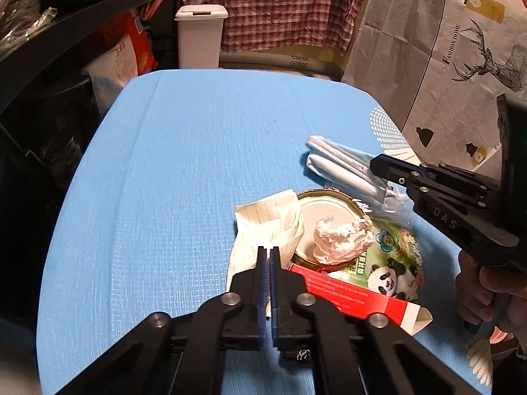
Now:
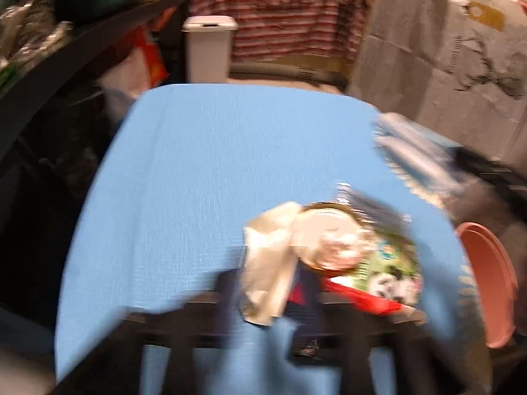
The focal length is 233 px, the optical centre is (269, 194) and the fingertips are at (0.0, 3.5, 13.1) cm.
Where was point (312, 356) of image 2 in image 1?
[305, 361]
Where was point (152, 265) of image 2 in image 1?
[134, 256]
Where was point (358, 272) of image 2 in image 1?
[356, 266]
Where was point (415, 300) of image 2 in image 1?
[417, 296]
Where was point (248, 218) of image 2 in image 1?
[239, 206]
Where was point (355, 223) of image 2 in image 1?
[353, 213]
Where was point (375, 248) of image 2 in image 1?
[375, 239]
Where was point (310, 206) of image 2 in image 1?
[305, 194]
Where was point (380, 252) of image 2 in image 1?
[380, 244]
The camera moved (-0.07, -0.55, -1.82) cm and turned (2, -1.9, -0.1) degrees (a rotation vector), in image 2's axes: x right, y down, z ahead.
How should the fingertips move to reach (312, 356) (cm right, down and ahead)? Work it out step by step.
Same point in image 1: (305, 361)
Lens distortion: too large to triangulate
Estimated depth ≈ 13.2 cm
Right of the camera ≈ 3.0 cm
Down from the camera ≈ 11.3 cm
Offset = (right, down, depth) - fingertips = (3.0, 11.3, 13.2) - (0.0, 3.5, 13.1) = (3.0, 7.8, 0.1) cm
Is that point where the fingertips would close? no
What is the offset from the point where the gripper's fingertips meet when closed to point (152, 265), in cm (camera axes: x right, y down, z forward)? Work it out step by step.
Same point in image 1: (134, 256)
Lens distortion: too large to triangulate
Estimated depth ≈ 17.8 cm
Right of the camera ≈ -10.2 cm
Down from the camera ≈ 6.2 cm
Offset = (right, down, depth) - fingertips = (-10.2, 6.2, 17.8) - (0.0, 3.5, 13.1) = (-10.2, 2.7, 4.7) cm
Is that point where the fingertips would close? no
